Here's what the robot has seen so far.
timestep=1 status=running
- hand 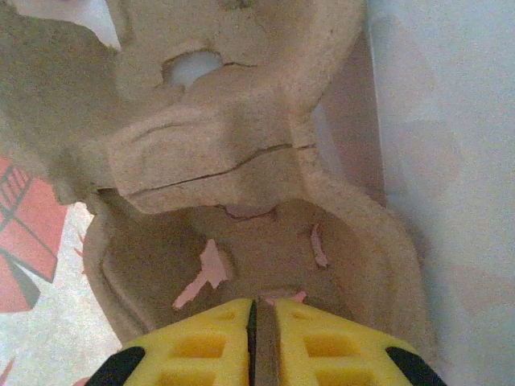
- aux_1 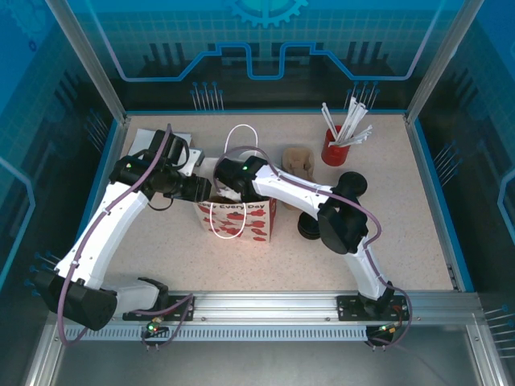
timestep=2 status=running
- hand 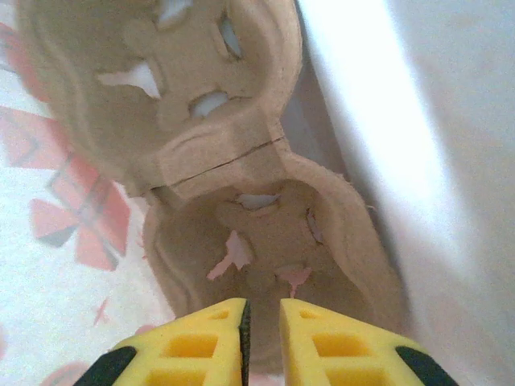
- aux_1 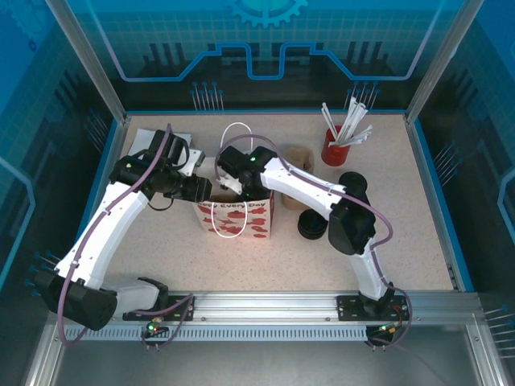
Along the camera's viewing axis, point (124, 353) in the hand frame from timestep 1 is 6.0 cm out.
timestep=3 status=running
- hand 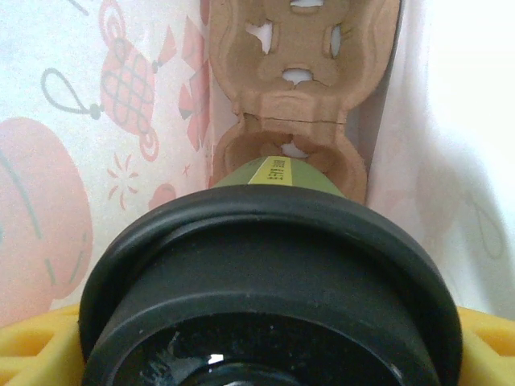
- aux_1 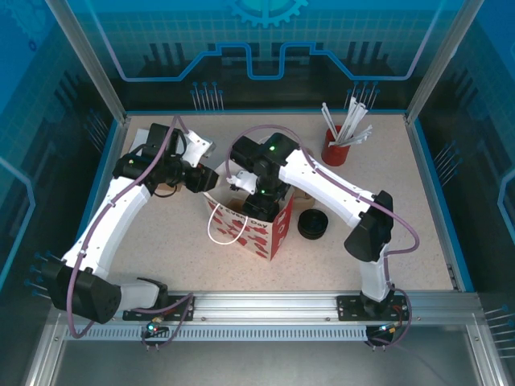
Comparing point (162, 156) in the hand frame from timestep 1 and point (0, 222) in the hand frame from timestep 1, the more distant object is point (0, 222) in the hand frame from timestep 1.
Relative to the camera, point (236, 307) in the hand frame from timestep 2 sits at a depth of 8.2 cm.
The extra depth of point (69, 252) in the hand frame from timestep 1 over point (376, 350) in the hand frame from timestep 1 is 8.9 cm.
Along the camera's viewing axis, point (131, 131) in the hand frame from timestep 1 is 7.8 cm out.
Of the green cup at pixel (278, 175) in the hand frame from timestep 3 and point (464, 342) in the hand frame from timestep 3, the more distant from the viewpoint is the green cup at pixel (278, 175) in the hand frame from timestep 3.
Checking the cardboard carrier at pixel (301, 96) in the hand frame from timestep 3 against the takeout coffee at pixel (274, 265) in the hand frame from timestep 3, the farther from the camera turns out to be the cardboard carrier.
